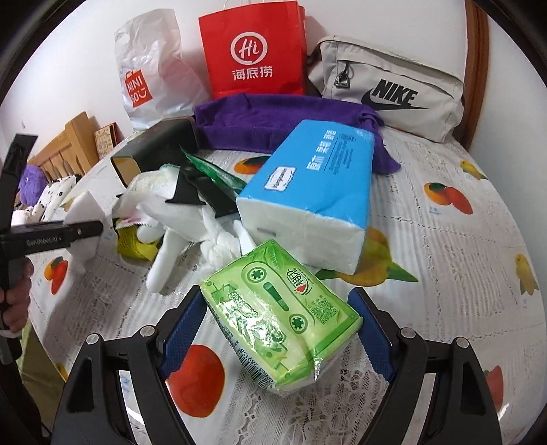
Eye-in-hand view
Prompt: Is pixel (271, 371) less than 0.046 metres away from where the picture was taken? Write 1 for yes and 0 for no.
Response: 0

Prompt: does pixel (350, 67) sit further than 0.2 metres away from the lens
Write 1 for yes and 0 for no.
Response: 1

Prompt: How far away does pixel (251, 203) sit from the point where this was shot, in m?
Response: roughly 0.136 metres

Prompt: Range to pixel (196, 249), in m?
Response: roughly 0.178 metres

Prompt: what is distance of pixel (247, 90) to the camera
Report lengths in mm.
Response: roughly 412 millimetres

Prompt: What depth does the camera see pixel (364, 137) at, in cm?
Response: roughly 18.4 centimetres

